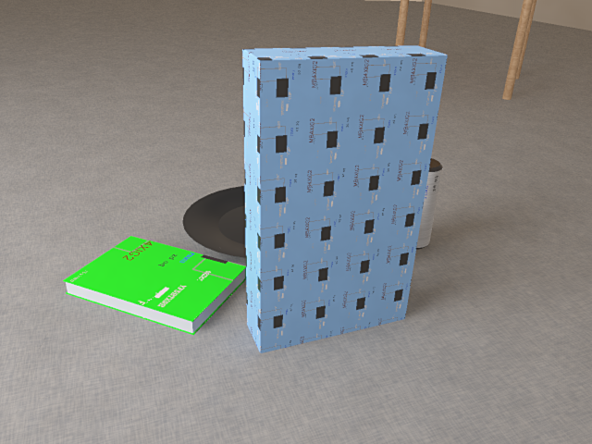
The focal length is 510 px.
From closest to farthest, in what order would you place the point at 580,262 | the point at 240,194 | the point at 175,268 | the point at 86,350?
the point at 86,350, the point at 175,268, the point at 580,262, the point at 240,194

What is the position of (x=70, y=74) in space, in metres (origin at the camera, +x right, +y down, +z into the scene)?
(-0.755, -0.494, 1.749)

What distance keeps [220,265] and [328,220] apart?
8.80 inches

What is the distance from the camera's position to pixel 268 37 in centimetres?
267.5

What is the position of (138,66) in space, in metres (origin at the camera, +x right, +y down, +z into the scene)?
(-0.580, -0.573, 1.911)

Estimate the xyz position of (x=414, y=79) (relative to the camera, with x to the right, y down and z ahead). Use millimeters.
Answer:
(113, -135, 484)

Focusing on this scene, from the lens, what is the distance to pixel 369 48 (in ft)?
1.635

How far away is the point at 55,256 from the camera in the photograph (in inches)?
29.00

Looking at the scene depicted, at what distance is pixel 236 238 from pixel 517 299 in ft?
1.346

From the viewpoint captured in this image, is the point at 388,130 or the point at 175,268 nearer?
the point at 388,130

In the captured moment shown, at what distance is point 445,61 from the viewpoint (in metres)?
0.488

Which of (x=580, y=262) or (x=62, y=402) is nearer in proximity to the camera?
(x=62, y=402)

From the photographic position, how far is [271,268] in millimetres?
524

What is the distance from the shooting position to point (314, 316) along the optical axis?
22.64 inches

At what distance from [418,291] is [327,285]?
0.181 metres

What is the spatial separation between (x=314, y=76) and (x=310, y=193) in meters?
0.112

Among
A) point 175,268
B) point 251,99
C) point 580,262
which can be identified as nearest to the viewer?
point 251,99

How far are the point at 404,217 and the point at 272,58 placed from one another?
0.752 ft

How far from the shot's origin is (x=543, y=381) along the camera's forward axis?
54.4 centimetres

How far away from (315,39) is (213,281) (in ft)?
7.490

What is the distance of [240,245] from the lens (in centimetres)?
76.4

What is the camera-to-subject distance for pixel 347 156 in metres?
0.496
